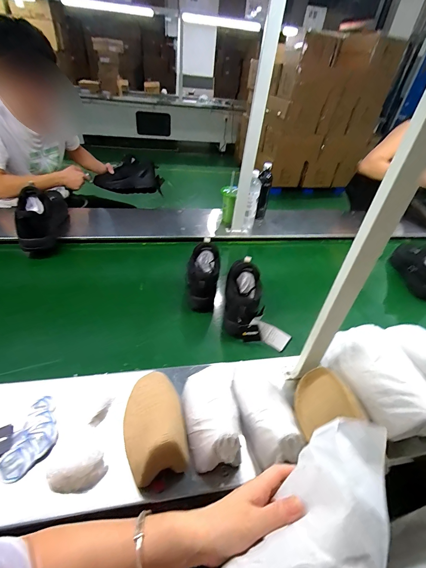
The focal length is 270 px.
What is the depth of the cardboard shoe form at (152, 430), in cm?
47.0
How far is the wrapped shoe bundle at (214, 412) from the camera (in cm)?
49.7
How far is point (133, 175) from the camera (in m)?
1.24
